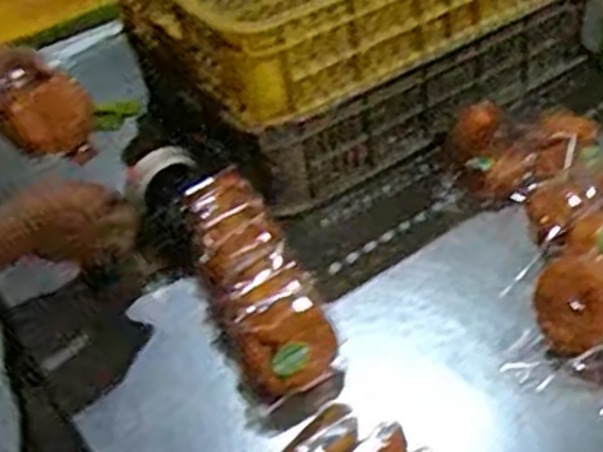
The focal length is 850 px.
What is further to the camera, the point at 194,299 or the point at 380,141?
the point at 380,141

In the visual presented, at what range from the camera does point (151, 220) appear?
1109mm

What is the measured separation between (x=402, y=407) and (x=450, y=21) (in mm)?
531

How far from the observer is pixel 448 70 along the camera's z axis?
3.870 feet

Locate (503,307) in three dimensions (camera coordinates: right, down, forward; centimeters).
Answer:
(22.2, 9.2, 93.0)

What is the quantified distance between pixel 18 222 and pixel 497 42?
67.2 centimetres

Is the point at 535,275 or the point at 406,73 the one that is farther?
the point at 406,73

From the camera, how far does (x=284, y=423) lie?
3.016 ft

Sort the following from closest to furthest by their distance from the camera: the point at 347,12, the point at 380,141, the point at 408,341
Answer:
the point at 408,341 < the point at 347,12 < the point at 380,141

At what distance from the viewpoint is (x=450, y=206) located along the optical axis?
3.611 ft

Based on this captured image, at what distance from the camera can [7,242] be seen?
100.5 cm

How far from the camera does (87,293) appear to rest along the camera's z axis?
1.11m

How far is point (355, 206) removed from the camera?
44.94 inches

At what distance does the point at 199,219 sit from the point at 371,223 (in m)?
0.22

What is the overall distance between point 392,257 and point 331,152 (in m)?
0.17

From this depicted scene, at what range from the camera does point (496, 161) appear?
109.9cm

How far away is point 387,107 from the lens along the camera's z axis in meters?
1.16

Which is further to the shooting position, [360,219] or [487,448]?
[360,219]

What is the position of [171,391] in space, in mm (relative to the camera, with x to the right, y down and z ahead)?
(-137, 179, 988)

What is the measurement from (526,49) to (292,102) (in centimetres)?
41.0

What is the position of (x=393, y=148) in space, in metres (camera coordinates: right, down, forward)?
(0.128, -0.108, 1.187)

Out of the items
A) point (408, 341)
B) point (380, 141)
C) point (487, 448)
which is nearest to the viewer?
point (487, 448)

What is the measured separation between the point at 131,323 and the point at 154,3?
0.51 m
